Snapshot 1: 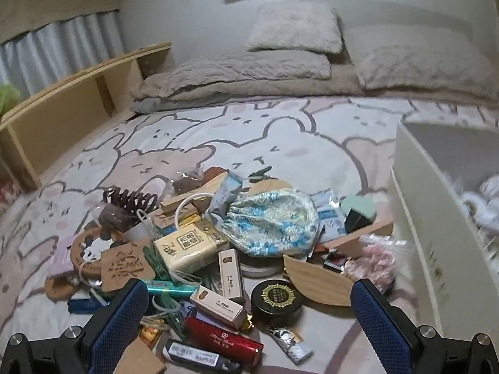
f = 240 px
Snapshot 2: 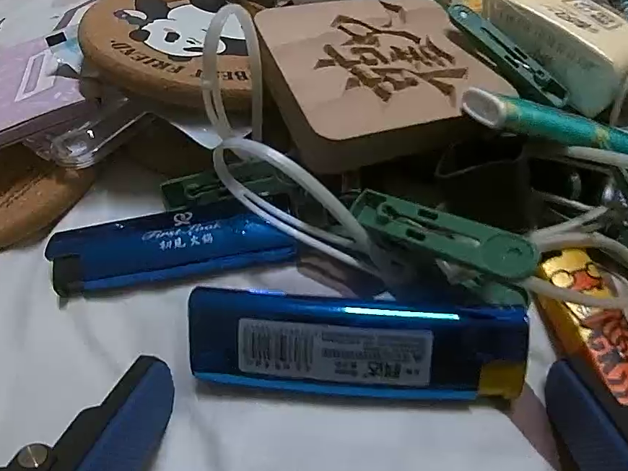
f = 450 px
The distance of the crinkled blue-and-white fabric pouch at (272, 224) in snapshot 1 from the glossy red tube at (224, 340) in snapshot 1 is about 5.2in.
